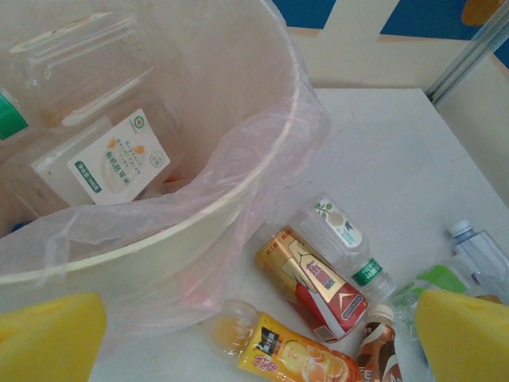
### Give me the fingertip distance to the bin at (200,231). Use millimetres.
44 millimetres

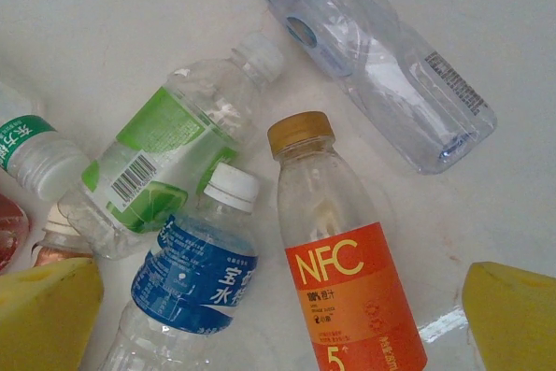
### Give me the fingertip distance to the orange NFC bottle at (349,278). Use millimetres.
102 millimetres

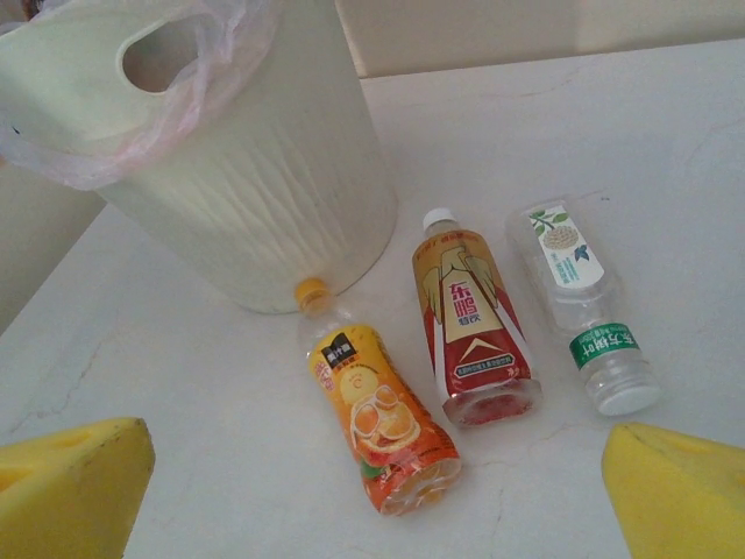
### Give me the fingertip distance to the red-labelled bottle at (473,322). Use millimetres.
226 millimetres

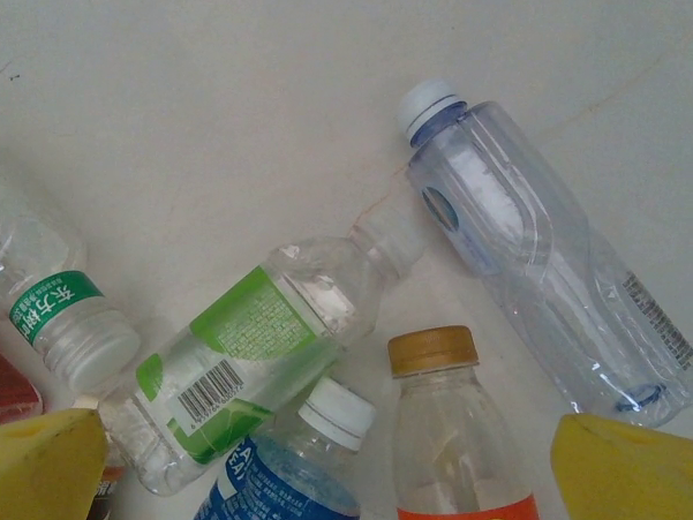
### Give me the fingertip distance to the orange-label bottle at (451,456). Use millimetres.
114 millimetres

